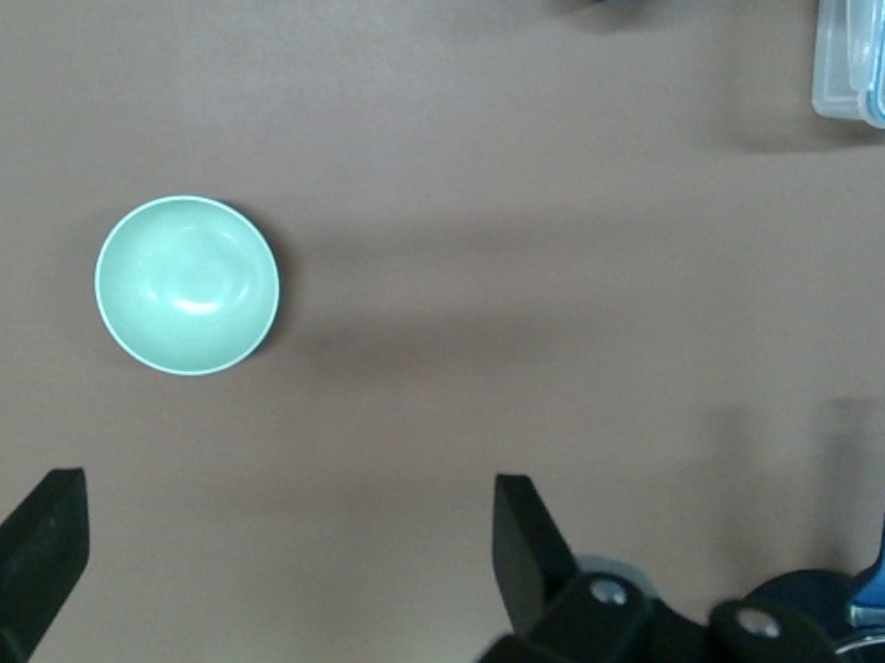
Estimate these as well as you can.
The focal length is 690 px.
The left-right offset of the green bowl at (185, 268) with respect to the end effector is 110 mm left.
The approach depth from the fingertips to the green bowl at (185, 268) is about 387 mm.
